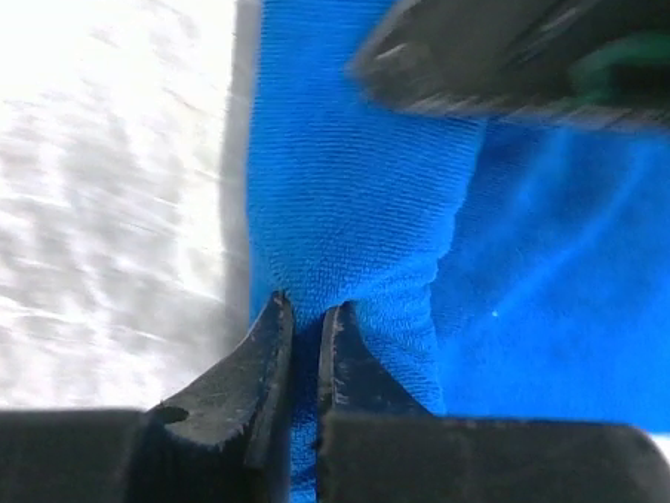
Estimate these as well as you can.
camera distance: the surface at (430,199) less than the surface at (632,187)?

Yes

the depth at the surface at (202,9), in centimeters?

About 15.6 centimetres

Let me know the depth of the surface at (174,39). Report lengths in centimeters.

About 15.6 centimetres

